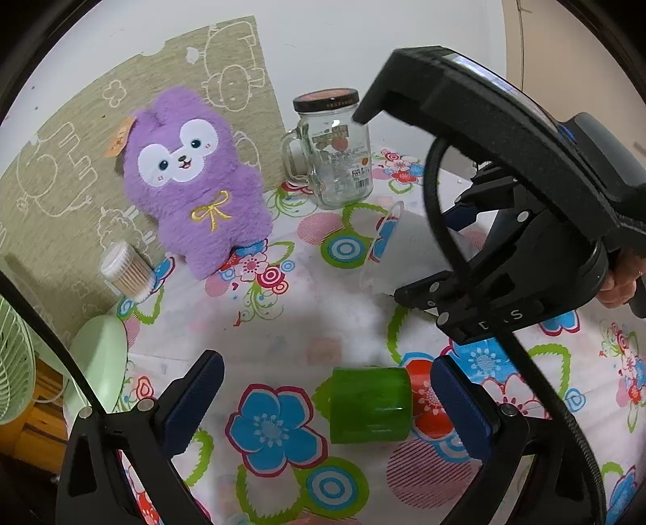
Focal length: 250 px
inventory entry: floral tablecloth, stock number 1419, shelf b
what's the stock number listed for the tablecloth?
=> the stock number is 1419.
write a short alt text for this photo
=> a gripper's-eye view of a flowery tablecloth with a plush toy, a glass mug and a few other household items on it.
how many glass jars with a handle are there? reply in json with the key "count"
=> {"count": 1}
whats closer to the camera the green translucent cup located at <370, 406> or the purple plush toy located at <194, 177>
=> The green translucent cup.
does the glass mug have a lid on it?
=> yes, there's a dark lid on top of it.
